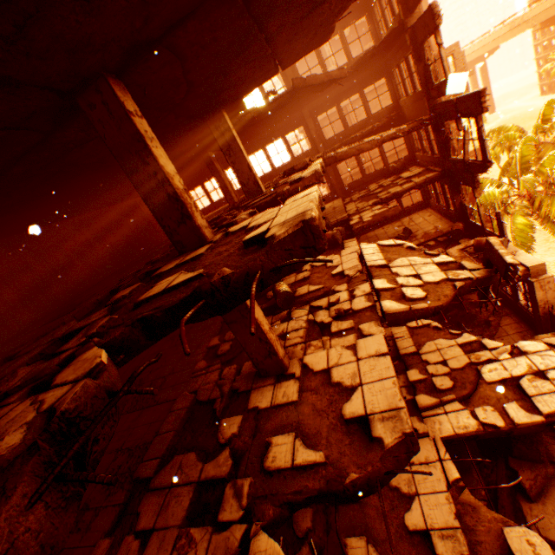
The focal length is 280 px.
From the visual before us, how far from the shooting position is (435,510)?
5.16m

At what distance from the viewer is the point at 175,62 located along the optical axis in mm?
4336

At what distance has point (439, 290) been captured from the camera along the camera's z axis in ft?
20.6

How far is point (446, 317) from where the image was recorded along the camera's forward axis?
12109 millimetres

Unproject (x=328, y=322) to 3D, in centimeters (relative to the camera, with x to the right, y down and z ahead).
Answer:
(115, 101, 630)

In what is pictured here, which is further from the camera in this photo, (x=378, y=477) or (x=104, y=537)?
(x=104, y=537)

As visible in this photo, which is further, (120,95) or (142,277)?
(142,277)

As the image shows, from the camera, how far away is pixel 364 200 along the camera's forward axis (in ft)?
49.2

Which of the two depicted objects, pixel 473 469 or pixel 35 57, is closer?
pixel 35 57

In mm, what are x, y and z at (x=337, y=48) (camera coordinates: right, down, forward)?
(7011, -26582, 32281)

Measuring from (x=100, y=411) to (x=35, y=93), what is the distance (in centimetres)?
409

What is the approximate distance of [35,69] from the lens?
10.2 feet

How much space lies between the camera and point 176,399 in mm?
6785

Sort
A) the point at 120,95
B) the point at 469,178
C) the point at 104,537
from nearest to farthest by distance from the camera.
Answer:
the point at 120,95 < the point at 104,537 < the point at 469,178

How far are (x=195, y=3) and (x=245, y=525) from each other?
6542mm

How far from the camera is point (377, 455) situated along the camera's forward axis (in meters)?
3.49

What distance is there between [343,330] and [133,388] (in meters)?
4.89

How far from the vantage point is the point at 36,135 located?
14.2 feet

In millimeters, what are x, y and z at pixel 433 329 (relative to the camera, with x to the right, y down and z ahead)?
(5447, 1836, 9711)

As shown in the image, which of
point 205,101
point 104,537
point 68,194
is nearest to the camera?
point 104,537

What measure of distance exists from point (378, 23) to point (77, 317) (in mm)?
18587

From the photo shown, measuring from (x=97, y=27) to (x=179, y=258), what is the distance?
9.47 feet

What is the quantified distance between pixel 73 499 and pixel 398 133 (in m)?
12.9
